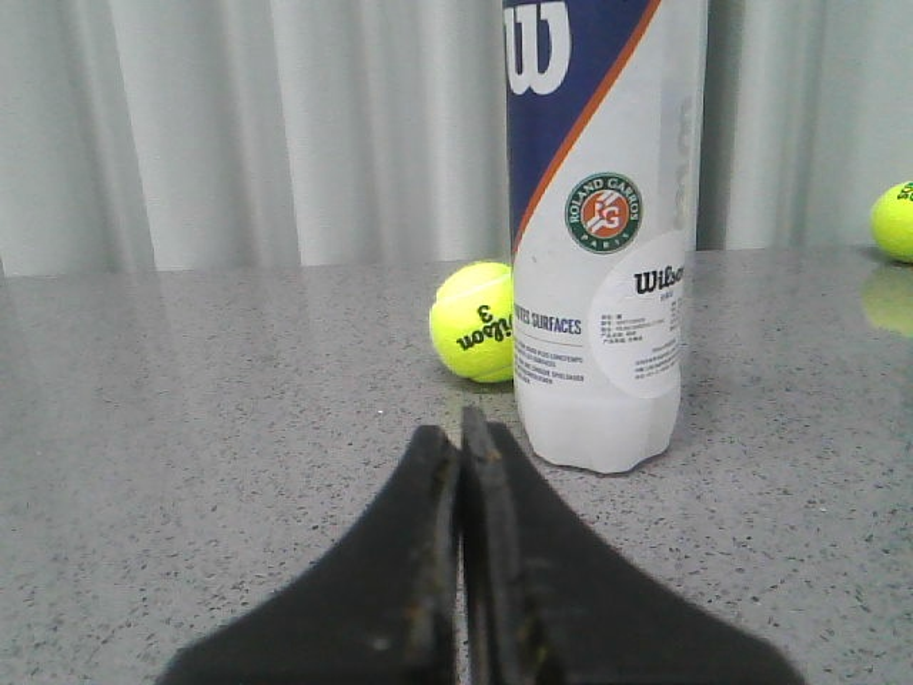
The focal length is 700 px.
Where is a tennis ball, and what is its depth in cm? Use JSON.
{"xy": [471, 321], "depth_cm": 37.0}
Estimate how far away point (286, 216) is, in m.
0.692
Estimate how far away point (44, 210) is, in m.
0.677
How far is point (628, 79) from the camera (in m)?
0.245
